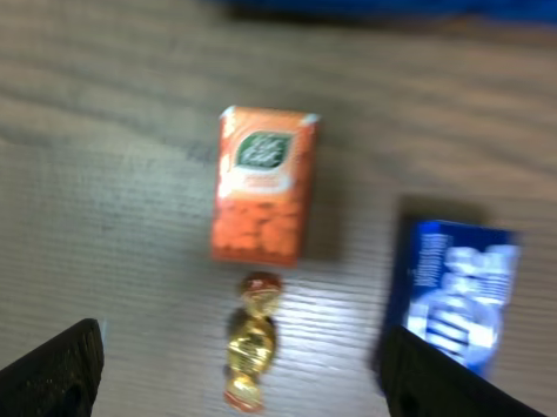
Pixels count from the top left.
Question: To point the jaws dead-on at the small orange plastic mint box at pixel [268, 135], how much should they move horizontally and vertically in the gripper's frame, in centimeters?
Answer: Right by 0.9 centimeters, up by 3.1 centimeters

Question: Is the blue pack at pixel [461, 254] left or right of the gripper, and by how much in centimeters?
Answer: Right by 8.9 centimeters

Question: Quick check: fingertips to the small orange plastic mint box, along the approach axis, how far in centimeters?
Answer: 8.2 centimeters

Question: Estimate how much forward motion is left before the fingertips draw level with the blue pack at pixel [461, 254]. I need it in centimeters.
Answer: 6.5 centimeters

